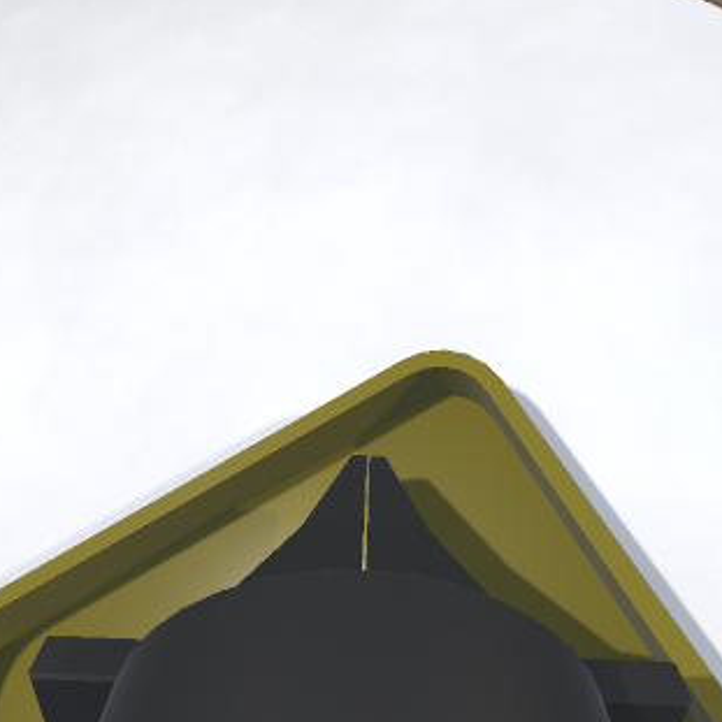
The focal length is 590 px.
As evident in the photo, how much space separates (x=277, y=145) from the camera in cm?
23.5

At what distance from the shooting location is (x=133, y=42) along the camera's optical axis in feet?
1.020

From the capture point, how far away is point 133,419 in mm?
191

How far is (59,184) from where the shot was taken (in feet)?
0.862

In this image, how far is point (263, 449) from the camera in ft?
0.493

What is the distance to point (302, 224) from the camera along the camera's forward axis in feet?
0.690

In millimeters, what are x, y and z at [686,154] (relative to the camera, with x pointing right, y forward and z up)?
(104, 179, 66)

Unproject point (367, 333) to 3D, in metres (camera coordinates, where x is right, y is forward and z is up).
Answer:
(0.002, 0.182, 0.010)

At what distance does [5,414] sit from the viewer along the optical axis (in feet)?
0.676

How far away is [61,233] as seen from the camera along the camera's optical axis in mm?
245

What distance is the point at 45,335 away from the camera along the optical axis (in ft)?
0.718
